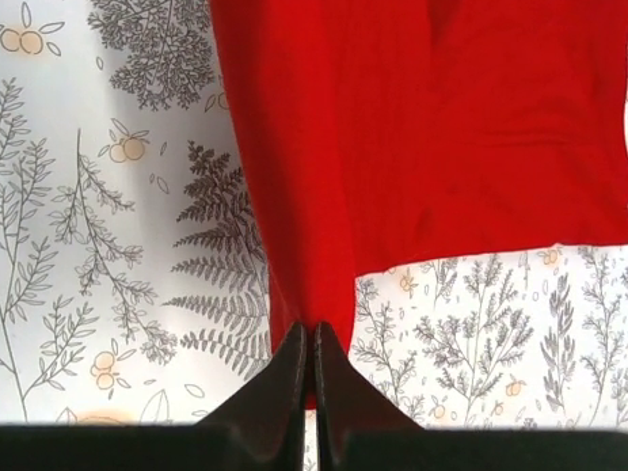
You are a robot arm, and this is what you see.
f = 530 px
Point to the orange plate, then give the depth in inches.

I don't see any orange plate in this image.

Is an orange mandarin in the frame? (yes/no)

no

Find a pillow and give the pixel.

The camera can't see the pillow from here.

